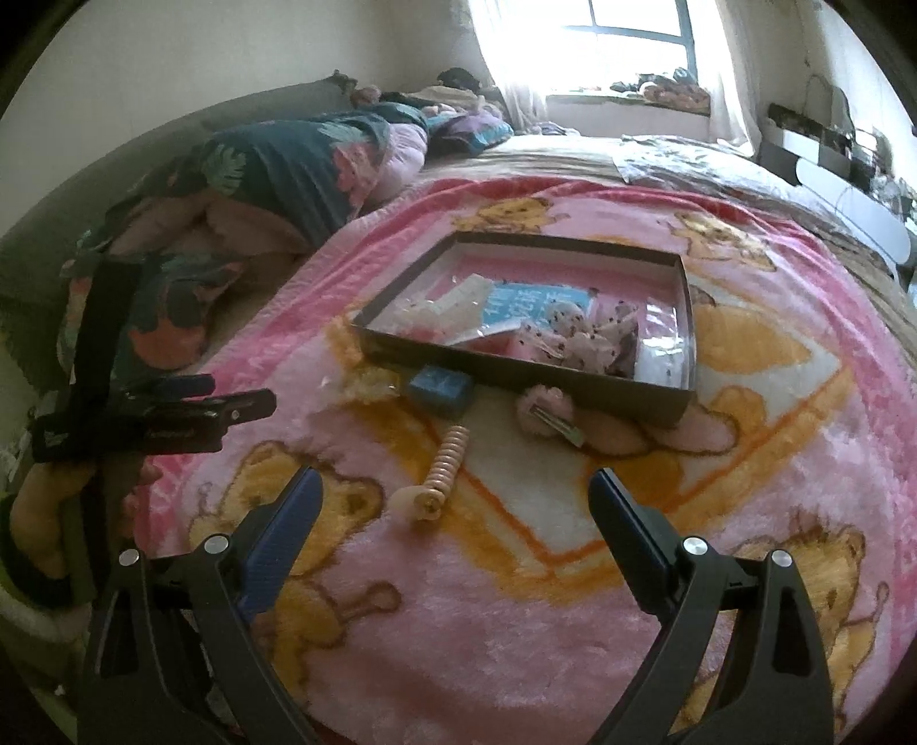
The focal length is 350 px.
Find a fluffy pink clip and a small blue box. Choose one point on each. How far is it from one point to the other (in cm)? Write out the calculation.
Fluffy pink clip: pixel (545, 416), depth ≈ 23.1 cm
Small blue box: pixel (442, 390), depth ≈ 26.0 cm
Offset in the image plane ≈ 7.2 cm
Depth offset = 26.0 − 23.1 = 2.9 cm
Distance = √(offset in the image plane² + depth offset²) = √(7.2² + 2.9²) = 7.8 cm
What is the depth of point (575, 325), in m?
0.285
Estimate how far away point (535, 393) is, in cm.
23.6
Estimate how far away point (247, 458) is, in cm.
27.1
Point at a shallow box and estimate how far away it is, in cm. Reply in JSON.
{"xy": [402, 344], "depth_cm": 30.1}
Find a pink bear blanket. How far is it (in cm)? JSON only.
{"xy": [516, 631], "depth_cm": 14.6}
